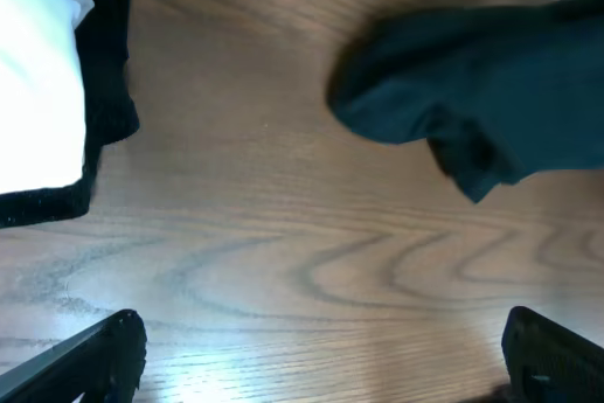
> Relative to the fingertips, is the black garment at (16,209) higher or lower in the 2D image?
Higher.
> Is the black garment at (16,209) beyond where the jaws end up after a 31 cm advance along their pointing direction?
Nope.
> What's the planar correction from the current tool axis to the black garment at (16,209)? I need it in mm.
Left 199 mm and down 47 mm.
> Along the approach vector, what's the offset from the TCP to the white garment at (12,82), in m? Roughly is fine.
0.12 m.
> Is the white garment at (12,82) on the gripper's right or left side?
Left.
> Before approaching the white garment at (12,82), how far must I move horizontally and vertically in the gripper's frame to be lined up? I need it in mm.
Left 148 mm and up 40 mm.
